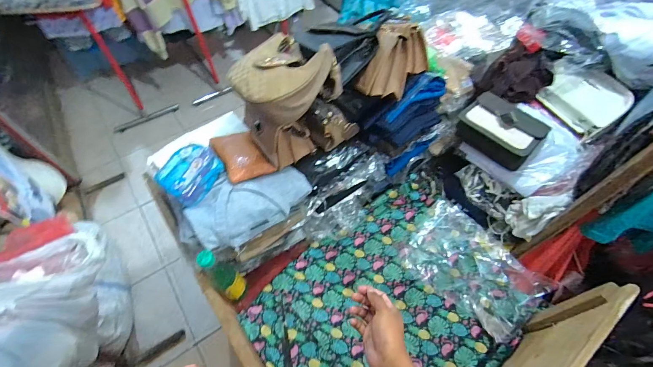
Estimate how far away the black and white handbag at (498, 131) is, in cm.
82.4
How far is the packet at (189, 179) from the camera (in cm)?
72.7
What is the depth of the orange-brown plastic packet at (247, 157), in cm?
77.4
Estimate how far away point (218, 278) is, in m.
0.702
